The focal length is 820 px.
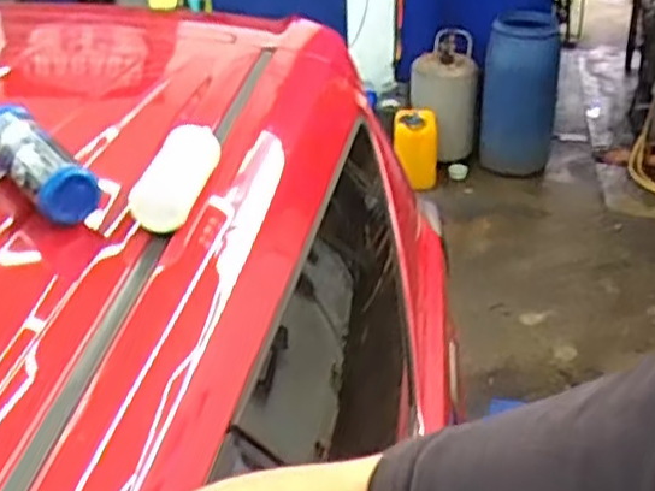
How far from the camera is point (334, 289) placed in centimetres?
297.6

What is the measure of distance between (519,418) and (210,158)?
663 millimetres

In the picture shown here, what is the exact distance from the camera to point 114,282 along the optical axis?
87.9 cm

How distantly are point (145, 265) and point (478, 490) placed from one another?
63.0 cm

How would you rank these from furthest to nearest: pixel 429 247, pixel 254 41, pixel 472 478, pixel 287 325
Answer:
pixel 287 325, pixel 429 247, pixel 254 41, pixel 472 478

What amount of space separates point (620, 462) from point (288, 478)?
149 millimetres

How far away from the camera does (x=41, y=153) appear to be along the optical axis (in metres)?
0.87

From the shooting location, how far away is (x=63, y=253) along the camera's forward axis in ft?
2.90

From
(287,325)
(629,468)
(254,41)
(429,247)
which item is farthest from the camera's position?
(287,325)

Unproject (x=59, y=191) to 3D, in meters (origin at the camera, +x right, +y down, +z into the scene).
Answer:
(-0.266, -0.053, 0.831)

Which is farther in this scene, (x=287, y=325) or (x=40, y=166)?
(x=287, y=325)

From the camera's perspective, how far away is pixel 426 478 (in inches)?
12.57

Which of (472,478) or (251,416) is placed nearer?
(472,478)

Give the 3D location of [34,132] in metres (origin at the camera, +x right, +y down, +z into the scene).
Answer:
(-0.312, -0.120, 0.894)

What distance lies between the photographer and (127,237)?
86.8 cm

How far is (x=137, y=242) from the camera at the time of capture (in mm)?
869

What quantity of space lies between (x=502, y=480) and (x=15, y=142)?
75.4 centimetres

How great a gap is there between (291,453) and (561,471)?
2612 mm

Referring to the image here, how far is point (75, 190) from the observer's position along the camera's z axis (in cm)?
83.5

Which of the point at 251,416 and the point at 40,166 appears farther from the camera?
the point at 251,416

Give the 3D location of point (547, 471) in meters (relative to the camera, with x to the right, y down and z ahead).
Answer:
(0.076, 0.078, 0.281)

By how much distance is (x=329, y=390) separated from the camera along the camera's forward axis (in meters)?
2.81

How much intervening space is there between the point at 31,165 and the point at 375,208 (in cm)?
210.3
